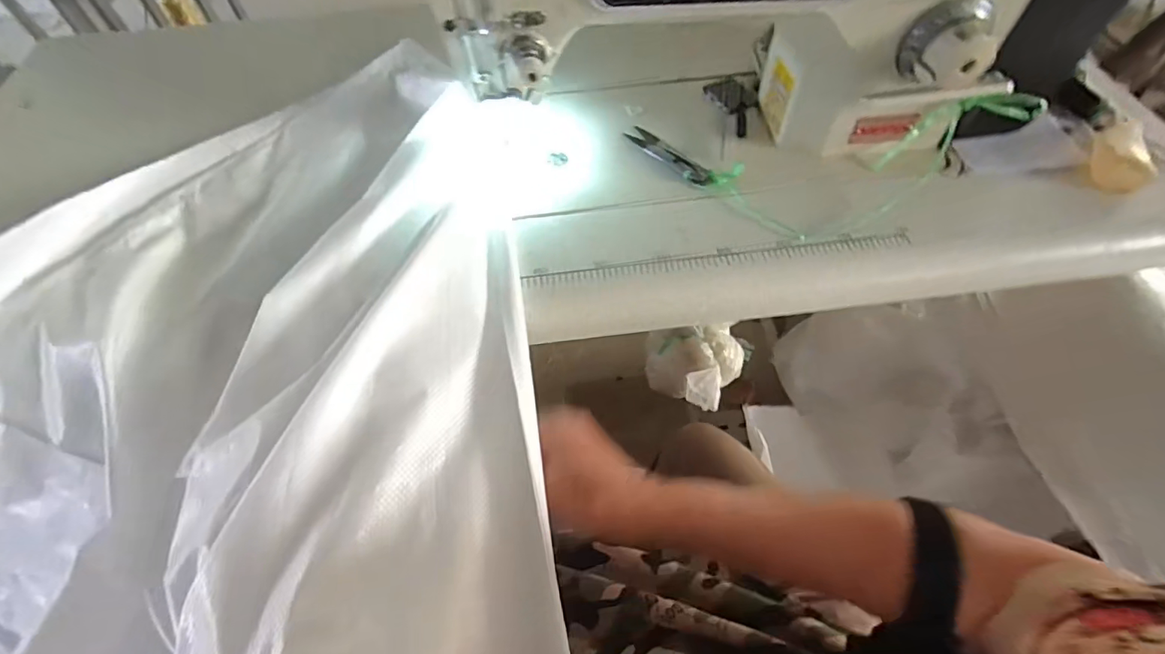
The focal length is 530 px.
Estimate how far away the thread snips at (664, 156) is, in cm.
48.5
